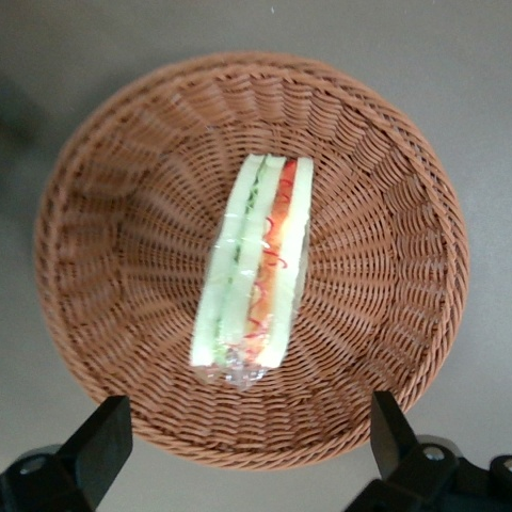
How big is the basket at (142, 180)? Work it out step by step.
Physical span ≈ 28.8 cm
Edge pixels: (35, 260), (467, 260)
Apparent span = 467 − 35 = 432 px
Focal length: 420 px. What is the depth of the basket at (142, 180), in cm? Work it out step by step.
Distance = focal length × physical span / apparent span = 420 × 28.8 / 432 = 28.0 cm
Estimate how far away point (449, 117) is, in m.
0.31
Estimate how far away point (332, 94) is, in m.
0.25
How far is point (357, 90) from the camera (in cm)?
25.1
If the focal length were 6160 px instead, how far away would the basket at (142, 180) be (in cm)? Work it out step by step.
Distance = focal length × physical span / apparent span = 6160 × 28.8 / 432 = 410.7 cm
